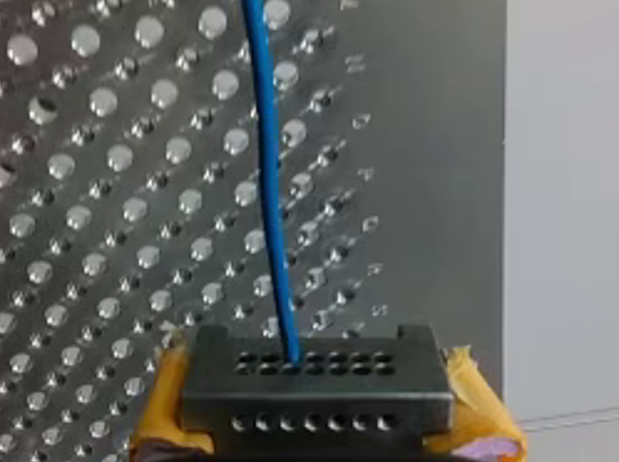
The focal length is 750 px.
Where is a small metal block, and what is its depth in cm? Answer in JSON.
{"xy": [361, 398], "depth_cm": 11.9}
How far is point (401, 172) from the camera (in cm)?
26.4
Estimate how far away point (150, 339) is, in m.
0.295
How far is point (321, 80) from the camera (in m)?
0.245
